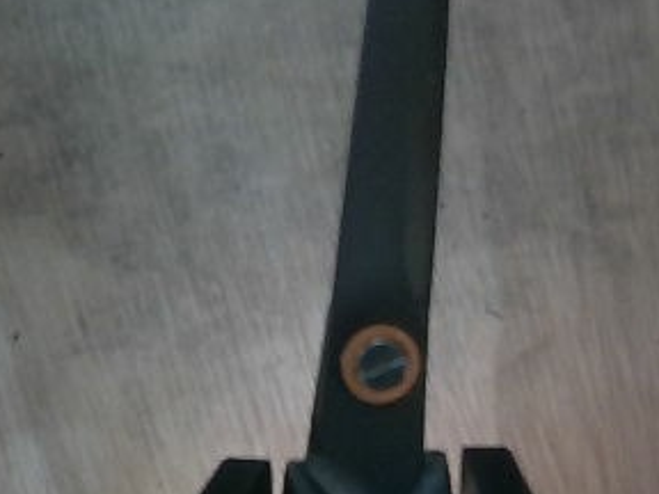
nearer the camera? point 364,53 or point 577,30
Point 364,53 sits closer.
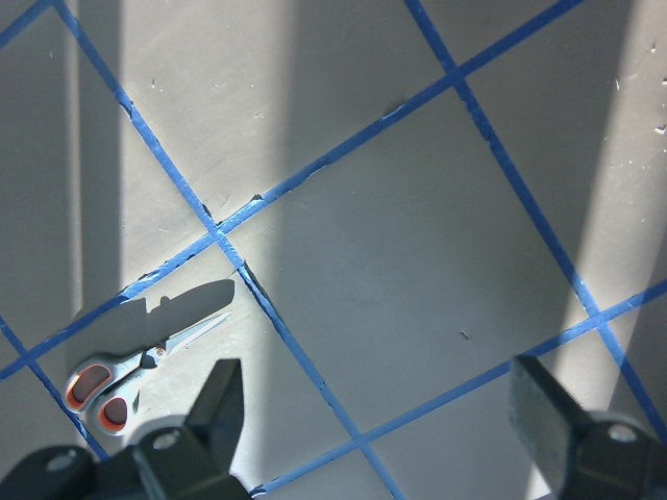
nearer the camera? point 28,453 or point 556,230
Point 556,230 sits closer.
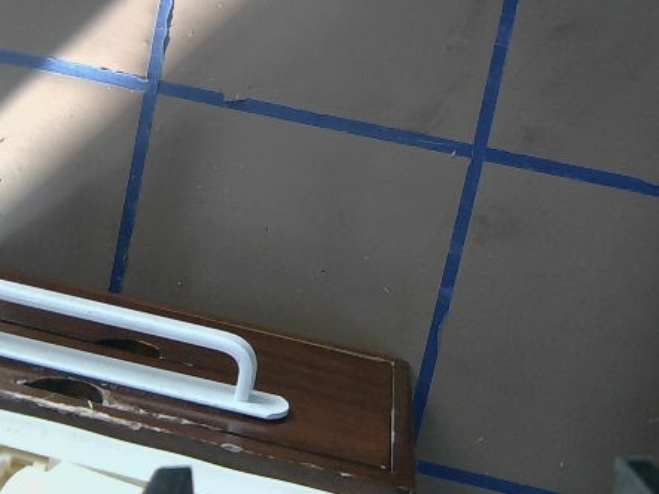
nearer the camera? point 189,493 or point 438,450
Point 189,493 sits closer.
